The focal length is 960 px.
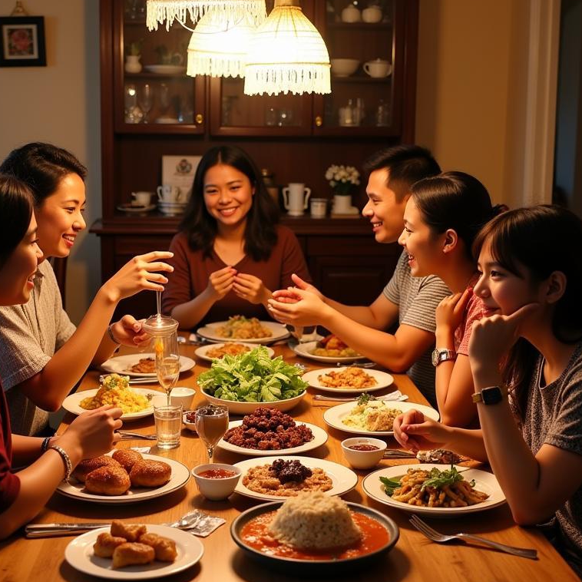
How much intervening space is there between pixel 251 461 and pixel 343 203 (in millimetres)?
3208

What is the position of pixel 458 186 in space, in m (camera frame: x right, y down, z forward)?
(0.43, -0.27, 2.44)

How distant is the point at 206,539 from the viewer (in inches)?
61.7

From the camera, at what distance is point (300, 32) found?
94.1 inches

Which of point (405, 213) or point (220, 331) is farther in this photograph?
point (220, 331)

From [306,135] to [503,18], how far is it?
1301mm

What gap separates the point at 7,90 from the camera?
5024 millimetres

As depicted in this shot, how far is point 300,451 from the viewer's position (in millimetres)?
1960

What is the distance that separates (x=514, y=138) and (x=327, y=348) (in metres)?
2.65

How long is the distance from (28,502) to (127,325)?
3.71 feet

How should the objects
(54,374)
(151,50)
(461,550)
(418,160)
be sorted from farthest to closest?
1. (151,50)
2. (418,160)
3. (54,374)
4. (461,550)

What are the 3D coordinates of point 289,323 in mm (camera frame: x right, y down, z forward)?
(-4, 96, 2832)

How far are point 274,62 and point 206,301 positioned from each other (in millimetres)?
1004

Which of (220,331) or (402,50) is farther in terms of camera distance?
(402,50)

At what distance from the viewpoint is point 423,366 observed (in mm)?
2824

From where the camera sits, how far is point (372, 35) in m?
4.84

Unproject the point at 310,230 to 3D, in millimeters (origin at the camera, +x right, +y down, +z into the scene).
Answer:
(96, -296, 4714)

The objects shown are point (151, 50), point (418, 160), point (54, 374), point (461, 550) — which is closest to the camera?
point (461, 550)

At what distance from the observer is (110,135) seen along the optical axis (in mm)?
4710

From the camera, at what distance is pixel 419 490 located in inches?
67.5

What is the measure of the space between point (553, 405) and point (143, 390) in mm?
1060

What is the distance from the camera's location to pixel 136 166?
5022mm

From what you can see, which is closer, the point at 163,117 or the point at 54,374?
the point at 54,374
